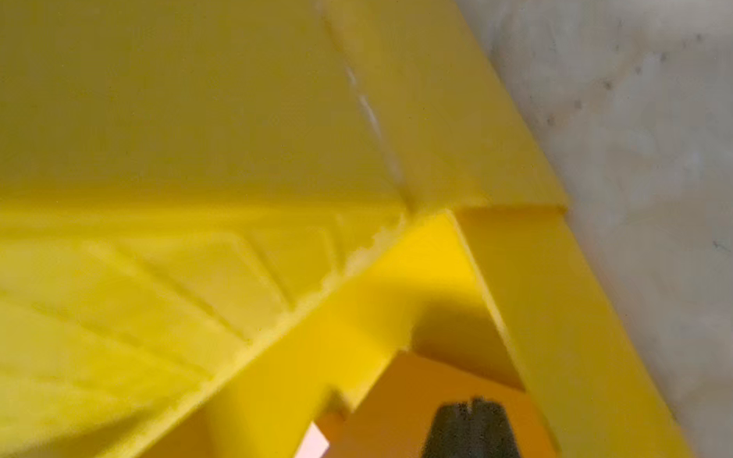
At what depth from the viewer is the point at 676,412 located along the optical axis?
135 mm

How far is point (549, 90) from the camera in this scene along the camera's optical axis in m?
0.15

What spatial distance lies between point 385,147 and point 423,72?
0.125 ft

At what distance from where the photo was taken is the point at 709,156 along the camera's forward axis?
12.5 centimetres

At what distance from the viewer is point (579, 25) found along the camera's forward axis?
14.7 centimetres

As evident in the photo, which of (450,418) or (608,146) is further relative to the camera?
(608,146)

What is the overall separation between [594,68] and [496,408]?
100 mm

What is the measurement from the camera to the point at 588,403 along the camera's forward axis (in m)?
0.11

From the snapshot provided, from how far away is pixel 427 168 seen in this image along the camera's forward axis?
0.334ft

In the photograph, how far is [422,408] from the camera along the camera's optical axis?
156mm

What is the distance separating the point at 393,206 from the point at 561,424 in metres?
0.05

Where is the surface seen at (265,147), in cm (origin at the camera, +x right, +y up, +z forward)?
(-1.3, 1.1, 7.4)

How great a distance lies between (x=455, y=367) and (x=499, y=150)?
7.2cm

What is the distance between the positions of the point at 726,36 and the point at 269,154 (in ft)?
0.41

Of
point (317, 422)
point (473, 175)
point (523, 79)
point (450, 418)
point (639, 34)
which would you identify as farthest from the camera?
point (317, 422)

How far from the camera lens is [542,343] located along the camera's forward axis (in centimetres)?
11.0

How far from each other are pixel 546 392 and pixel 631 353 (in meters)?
0.05

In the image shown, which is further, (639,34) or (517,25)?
(517,25)

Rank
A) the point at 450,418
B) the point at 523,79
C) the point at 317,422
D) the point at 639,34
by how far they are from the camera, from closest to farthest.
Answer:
the point at 450,418
the point at 639,34
the point at 523,79
the point at 317,422

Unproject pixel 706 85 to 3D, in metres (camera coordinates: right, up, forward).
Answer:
(0.092, 0.035, 0.125)

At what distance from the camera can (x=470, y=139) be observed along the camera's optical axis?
124 mm

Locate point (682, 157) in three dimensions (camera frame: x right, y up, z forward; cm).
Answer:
(8.6, 1.7, 13.0)

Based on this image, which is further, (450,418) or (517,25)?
(517,25)
